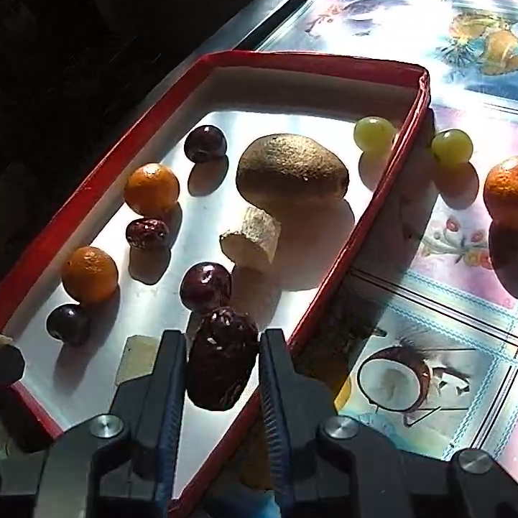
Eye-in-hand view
- the kiwi est. width: 4.1 centimetres
- range to the grape at x=373, y=134: 24.3 centimetres
- est. distance the red-rimmed white tray at x=253, y=95 to the grape at x=373, y=134: 13.1 centimetres
- length estimate for the kiwi: 5.9 centimetres
- nearer to lens (the red-rimmed white tray / the kiwi): The kiwi
